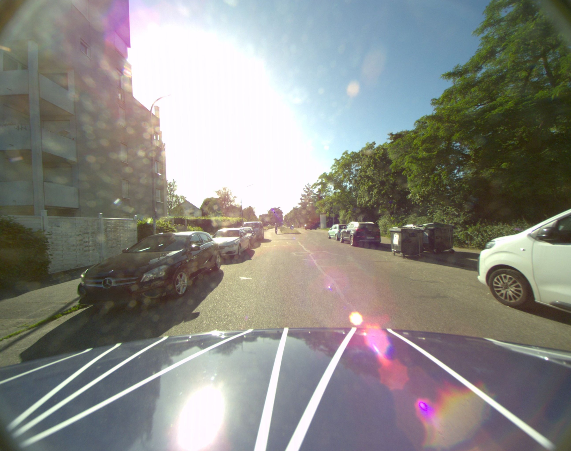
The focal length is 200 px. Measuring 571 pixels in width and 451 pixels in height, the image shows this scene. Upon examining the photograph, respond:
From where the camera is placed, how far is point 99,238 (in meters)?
8.03

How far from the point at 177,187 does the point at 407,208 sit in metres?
54.5

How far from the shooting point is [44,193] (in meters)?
10.1

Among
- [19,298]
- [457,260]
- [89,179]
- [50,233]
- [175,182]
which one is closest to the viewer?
[19,298]

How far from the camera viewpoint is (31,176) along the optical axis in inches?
442

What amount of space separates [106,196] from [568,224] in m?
19.6

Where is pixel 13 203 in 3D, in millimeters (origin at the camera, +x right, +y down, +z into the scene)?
(-13431, -1210, 9845)

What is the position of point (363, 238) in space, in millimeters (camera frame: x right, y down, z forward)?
(4849, 702, 12695)

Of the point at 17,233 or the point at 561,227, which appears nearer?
the point at 561,227

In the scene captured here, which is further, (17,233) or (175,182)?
(175,182)

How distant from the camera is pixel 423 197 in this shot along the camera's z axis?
13.0 meters

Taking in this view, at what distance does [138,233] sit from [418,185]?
1512cm

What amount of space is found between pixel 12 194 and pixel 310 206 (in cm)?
6768

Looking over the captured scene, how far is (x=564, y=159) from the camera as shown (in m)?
6.96

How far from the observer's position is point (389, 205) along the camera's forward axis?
2040cm

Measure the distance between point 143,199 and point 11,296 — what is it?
14151 mm

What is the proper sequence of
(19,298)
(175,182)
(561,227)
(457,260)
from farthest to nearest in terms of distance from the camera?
(175,182)
(457,260)
(19,298)
(561,227)

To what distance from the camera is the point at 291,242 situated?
55.5 feet

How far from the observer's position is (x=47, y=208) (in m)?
10.2

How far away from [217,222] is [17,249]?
55.3 ft

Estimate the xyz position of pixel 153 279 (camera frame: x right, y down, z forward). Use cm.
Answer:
(-258, 101, 390)

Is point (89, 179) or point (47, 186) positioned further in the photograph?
point (89, 179)

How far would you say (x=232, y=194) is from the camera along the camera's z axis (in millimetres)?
59153
